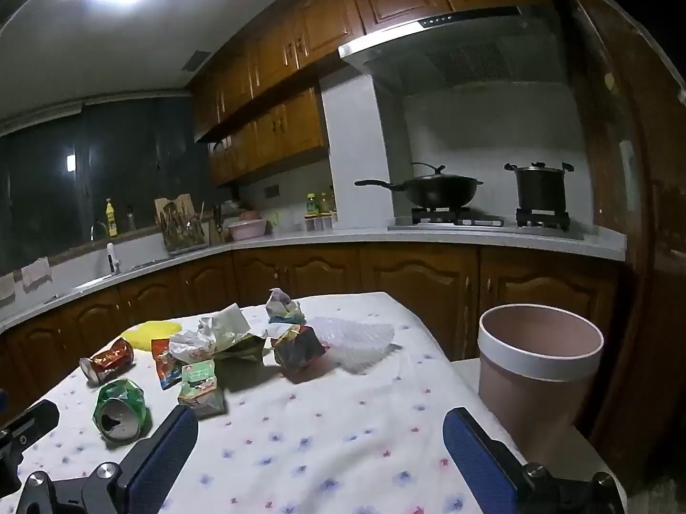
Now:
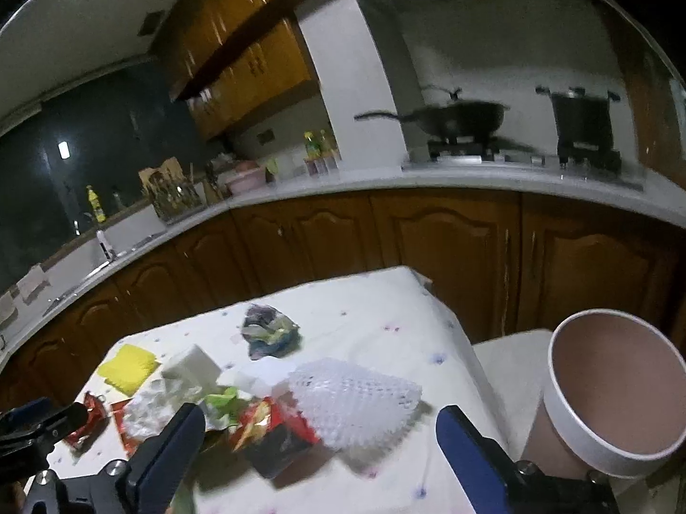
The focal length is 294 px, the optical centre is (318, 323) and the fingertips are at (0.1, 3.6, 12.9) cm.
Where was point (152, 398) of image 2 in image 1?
[199, 328]
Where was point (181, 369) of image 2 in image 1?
[222, 316]
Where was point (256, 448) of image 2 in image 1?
[281, 354]
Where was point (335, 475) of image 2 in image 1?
[337, 376]
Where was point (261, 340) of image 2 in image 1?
[279, 316]
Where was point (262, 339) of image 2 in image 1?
[280, 315]
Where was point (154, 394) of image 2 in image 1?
[202, 325]
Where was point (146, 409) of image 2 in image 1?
[194, 334]
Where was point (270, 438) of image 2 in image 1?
[299, 338]
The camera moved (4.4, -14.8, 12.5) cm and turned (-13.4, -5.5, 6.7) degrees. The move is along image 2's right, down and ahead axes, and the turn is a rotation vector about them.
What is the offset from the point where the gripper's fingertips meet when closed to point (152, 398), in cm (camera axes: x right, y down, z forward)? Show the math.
In image 1: (199, 328)
Lens distortion: too large to triangulate
Depth by eye ≈ 27.0 cm
Right of the camera ≈ -17.8 cm
Down from the camera ≈ 8.1 cm
Offset = (right, down, depth) − fingertips = (-17.8, 8.1, 27.0) − (0.1, 3.6, 12.9) = (-17.9, 4.5, 14.1) cm
Between the fingers? no
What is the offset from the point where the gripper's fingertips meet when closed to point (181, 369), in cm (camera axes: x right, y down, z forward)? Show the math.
In image 1: (222, 316)
Lens distortion: small
Without the rotation = (222, 316) rotated by (13.4, 5.5, -6.7) degrees = (246, 257)
Shift in y = 257 − 369 = -112 px
Pixels from centre = 257 − 323 = -66 px
Depth = (focal length × move down − pixels from centre × move ahead) / shift = (294 × (-14.8) − (-66) × 12.5) / (-112) = (-4351.2 − (-825)) / (-112) = -3526.2 / (-112) = 31.5 cm
Right of the camera ≈ -16.1 cm
Down from the camera ≈ 5.4 cm
Offset = (right, down, depth) − fingertips = (-16.1, 5.4, 31.5) − (0.1, 3.6, 12.9) = (-16.2, 1.8, 18.6) cm
Between the fingers? no
